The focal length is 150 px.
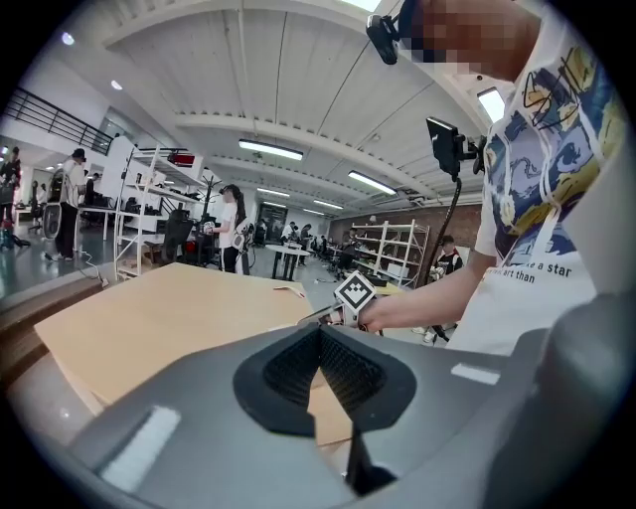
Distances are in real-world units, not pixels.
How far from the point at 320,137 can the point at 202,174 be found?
125.24 inches

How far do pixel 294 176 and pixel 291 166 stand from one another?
36.3cm

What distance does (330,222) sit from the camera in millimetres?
5601

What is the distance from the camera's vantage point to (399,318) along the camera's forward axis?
27.6cm

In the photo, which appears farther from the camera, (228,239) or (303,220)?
(303,220)

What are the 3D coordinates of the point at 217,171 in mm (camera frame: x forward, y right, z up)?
(4075, -3285, 2667)

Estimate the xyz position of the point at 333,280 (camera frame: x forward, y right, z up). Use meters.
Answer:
(4.049, 0.463, -0.795)

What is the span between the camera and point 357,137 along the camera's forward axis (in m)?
2.061

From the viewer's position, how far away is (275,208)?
202.67 inches

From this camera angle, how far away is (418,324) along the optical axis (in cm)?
26.3

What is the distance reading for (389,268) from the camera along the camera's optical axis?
3596 millimetres

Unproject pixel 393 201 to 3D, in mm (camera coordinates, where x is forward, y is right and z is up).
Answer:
(3854, 2163, 1436)

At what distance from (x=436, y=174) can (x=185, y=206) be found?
5628mm

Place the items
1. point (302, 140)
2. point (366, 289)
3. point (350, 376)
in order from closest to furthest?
point (350, 376)
point (366, 289)
point (302, 140)

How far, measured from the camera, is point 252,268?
12.013 ft

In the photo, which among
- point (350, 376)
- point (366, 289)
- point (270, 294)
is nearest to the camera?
point (350, 376)

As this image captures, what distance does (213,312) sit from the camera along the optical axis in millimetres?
539

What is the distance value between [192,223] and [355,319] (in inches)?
99.78

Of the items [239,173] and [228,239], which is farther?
[239,173]

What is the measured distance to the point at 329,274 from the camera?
4.640 meters

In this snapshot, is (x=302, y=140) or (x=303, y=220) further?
(x=303, y=220)

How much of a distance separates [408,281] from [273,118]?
437.4 centimetres

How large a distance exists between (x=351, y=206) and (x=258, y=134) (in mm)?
3726
